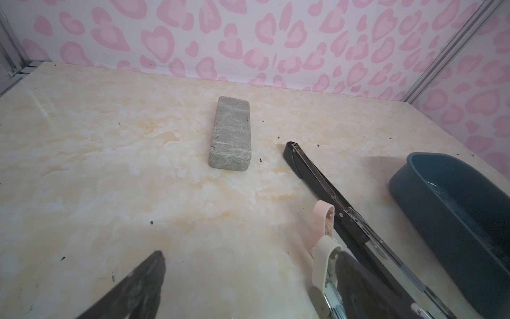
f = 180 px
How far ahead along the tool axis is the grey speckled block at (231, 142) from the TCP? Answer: Approx. 0.209 meters.
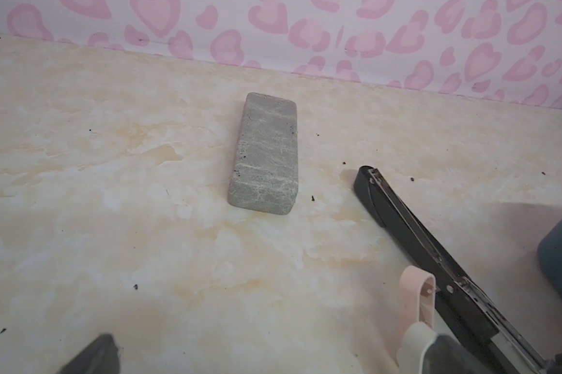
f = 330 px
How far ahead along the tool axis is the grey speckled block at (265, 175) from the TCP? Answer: Approx. 0.216 meters.
